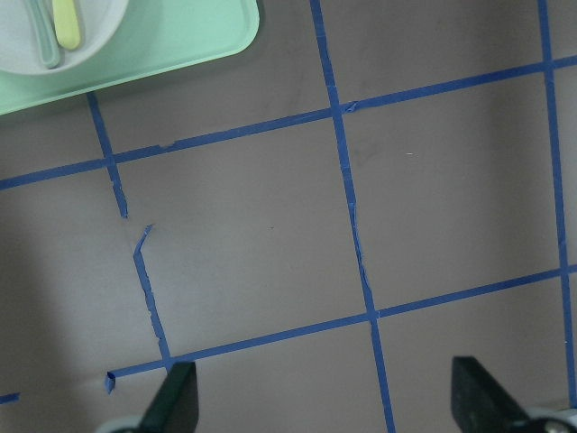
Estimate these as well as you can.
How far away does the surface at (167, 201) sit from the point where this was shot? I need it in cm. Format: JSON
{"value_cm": 45.1}
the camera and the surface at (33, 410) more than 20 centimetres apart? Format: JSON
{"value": true}
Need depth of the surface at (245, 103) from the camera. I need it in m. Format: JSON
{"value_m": 0.437}
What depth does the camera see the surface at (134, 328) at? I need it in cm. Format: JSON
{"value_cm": 47.6}
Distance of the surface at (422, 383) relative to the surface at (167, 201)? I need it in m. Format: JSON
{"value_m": 0.376}
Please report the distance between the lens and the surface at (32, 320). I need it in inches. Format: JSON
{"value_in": 18.3}
